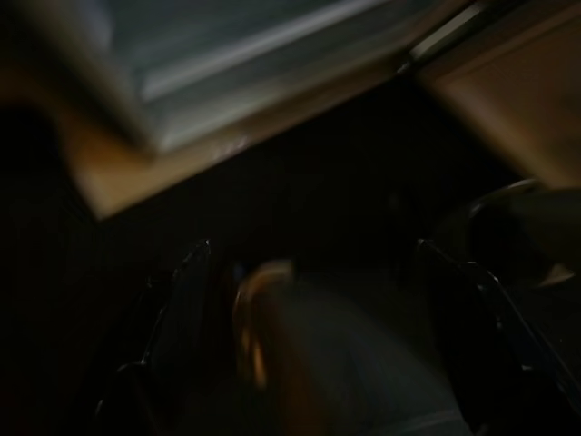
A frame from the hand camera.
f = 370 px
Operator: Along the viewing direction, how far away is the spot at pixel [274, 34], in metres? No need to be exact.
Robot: ~0.36 metres
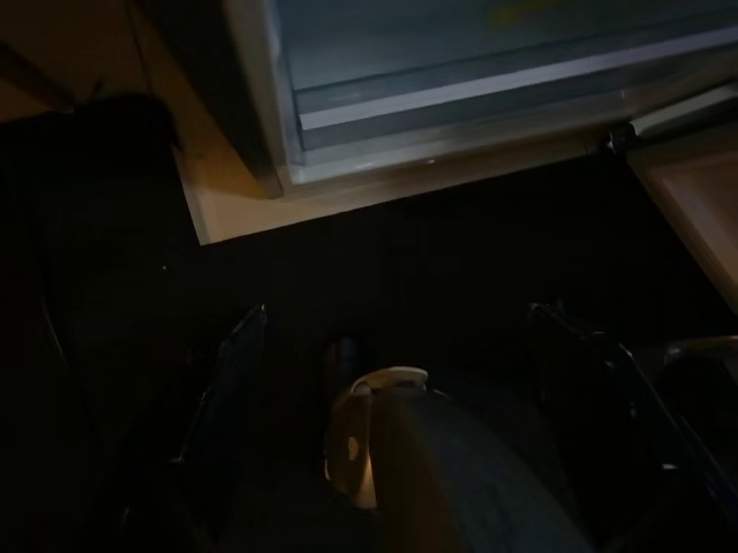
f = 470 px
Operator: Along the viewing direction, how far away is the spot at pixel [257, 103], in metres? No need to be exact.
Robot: ~0.25 metres
